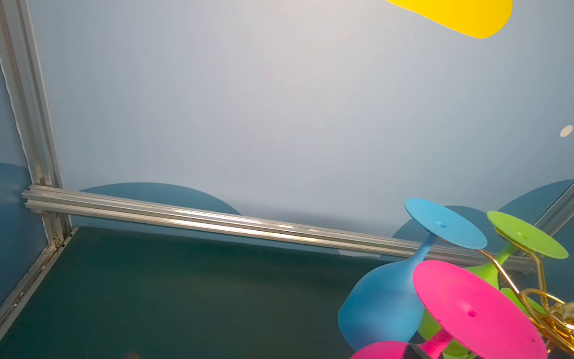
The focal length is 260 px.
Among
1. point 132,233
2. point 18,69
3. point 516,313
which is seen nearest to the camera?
point 516,313

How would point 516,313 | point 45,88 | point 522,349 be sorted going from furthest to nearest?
1. point 45,88
2. point 516,313
3. point 522,349

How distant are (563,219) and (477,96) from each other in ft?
1.540

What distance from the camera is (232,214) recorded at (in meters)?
0.538

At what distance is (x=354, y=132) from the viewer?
0.538m

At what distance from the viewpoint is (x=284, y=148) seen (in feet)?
1.722

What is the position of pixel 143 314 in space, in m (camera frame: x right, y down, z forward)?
(-0.235, 0.205, 0.385)

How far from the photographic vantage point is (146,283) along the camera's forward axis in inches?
17.00

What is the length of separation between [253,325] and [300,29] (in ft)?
1.517

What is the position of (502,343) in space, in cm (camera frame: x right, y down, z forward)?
(12.3, 8.8, 14.8)

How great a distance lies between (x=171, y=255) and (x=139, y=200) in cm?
12.7

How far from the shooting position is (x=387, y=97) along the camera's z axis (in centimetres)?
51.6

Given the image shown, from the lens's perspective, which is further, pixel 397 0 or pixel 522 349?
pixel 397 0

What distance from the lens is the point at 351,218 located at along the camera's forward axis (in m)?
0.643

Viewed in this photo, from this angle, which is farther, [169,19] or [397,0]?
[397,0]

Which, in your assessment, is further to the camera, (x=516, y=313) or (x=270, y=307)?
(x=270, y=307)

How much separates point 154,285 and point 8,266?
0.231 metres

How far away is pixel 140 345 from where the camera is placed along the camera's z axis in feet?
1.134

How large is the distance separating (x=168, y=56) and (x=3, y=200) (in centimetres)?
33.7

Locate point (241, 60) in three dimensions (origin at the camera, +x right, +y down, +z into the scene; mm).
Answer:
(-77, -176, 442)

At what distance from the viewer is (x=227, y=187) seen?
1.777 feet

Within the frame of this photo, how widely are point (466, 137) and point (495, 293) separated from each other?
0.494m

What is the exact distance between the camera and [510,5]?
1.587 feet
